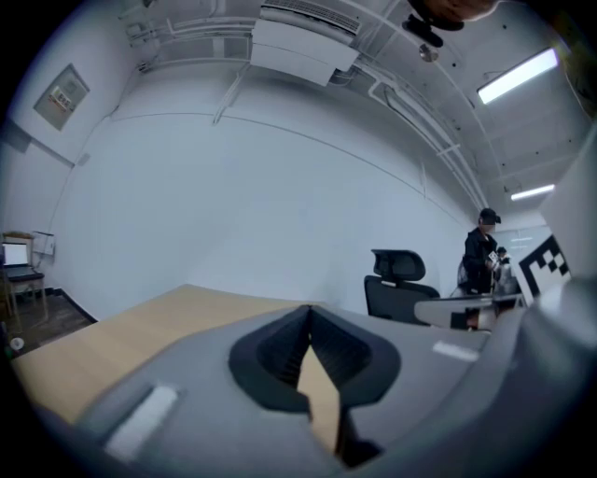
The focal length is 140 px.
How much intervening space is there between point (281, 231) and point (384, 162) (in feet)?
4.725

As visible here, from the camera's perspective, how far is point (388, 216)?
4.164 feet

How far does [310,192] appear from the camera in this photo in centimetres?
105.3

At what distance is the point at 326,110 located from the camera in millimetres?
1254

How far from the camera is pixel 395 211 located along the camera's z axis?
1.319m

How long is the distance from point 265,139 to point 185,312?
1281mm

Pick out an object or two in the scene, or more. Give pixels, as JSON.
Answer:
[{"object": "table", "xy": [122, 327]}, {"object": "person", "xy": [480, 258]}]

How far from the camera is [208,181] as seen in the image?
0.847 m

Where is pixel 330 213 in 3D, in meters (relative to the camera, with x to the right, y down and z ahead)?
(0.221, -0.194, 1.078)

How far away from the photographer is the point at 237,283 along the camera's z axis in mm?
821

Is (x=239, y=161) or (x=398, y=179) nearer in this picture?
(x=239, y=161)

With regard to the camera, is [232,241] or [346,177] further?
[346,177]

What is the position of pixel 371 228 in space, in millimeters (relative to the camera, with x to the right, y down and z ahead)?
(618, -88, 1179)

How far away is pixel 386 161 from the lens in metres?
1.392

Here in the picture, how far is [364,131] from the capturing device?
1375 millimetres

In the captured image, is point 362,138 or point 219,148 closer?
point 219,148

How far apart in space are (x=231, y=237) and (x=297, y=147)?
911 mm

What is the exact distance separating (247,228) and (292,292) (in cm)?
52.4
